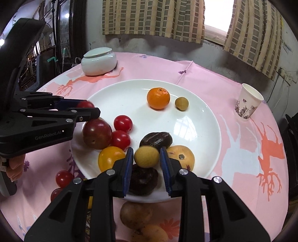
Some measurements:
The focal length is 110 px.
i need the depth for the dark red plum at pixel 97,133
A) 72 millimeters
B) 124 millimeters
B
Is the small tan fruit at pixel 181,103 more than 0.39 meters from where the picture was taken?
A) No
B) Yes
A
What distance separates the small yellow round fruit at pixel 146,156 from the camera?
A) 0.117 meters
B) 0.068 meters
A
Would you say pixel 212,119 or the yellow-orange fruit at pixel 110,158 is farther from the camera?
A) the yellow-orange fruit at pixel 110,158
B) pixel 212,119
B
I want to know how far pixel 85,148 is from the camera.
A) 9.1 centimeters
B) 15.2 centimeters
B
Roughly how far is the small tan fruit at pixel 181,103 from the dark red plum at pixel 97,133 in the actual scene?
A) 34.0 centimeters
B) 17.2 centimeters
B
